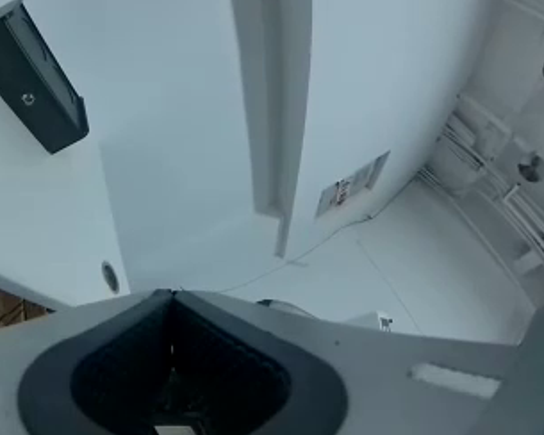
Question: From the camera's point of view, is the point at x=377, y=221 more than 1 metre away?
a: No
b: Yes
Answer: b

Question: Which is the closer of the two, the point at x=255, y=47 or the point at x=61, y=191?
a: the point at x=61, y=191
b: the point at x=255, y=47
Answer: a

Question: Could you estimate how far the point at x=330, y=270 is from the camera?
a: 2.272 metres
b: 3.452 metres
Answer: a

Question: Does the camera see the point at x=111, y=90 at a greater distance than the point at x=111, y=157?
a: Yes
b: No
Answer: b

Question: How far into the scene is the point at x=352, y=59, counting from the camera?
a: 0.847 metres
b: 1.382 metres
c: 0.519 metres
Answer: a

